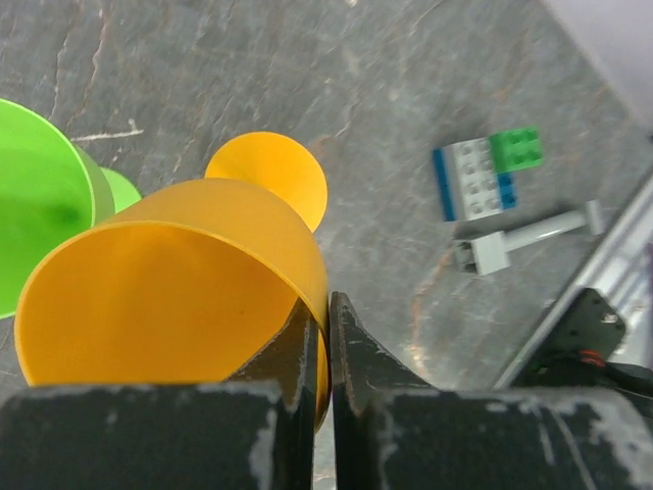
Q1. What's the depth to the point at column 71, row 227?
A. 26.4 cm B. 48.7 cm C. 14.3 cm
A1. A

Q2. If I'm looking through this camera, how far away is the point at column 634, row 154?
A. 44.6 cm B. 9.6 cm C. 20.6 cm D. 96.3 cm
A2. A

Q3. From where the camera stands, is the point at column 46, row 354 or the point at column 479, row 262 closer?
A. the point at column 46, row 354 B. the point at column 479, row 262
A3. A

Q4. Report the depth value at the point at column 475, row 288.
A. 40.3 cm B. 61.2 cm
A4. A

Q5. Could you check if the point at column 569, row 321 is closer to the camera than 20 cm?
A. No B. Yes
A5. A

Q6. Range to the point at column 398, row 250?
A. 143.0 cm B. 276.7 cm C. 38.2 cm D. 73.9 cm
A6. C

